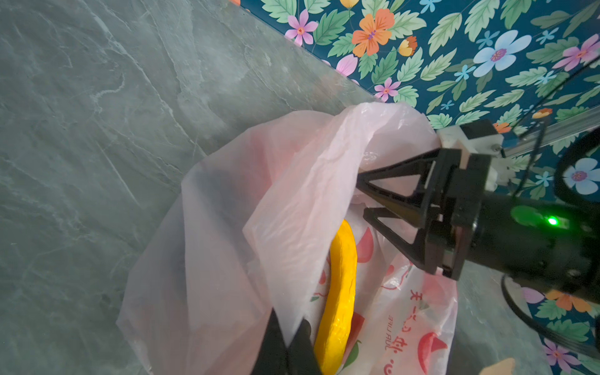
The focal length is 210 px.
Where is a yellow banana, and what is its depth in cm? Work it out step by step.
Pixel: (334, 327)
Opposite edges: (328, 296), (354, 300)
Span in pixels = √((354 - 328)² + (300 - 296)²) = 26 px
True span ≈ 2.9 cm
Distance = focal length × true span / span in pixels = 210 × 2.9 / 26 = 23.4 cm
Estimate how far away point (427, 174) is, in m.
0.185
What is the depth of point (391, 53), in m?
0.434
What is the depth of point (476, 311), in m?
0.392
